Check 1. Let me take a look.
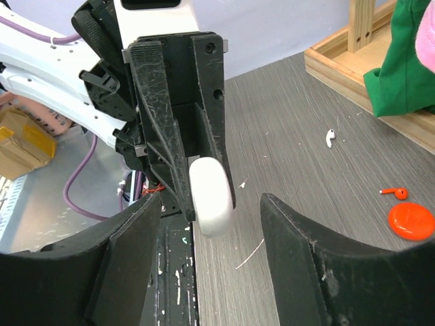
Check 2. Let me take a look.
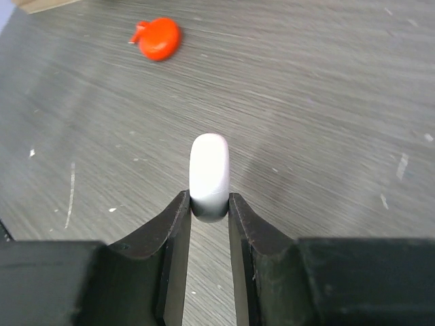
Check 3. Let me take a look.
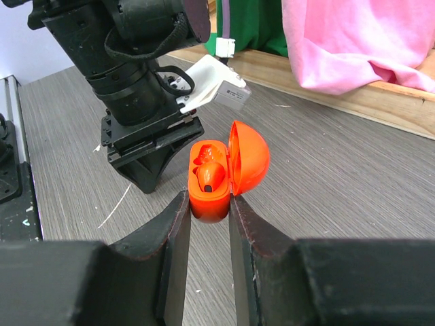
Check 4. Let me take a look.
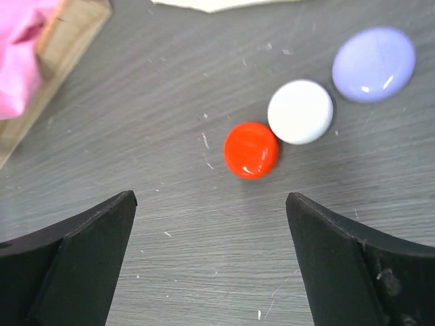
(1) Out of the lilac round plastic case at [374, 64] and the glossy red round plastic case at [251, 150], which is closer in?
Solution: lilac round plastic case
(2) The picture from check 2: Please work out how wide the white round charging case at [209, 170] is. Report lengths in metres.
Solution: 0.020
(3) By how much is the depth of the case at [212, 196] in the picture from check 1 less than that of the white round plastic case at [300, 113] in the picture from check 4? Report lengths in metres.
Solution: 0.057
